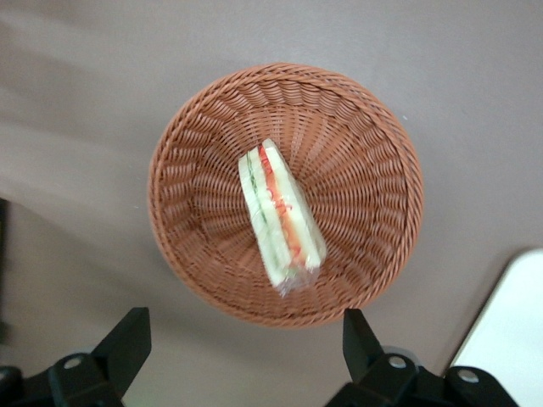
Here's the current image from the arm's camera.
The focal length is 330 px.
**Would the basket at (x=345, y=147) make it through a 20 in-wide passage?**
Yes.

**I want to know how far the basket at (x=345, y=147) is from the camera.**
36.5 cm.

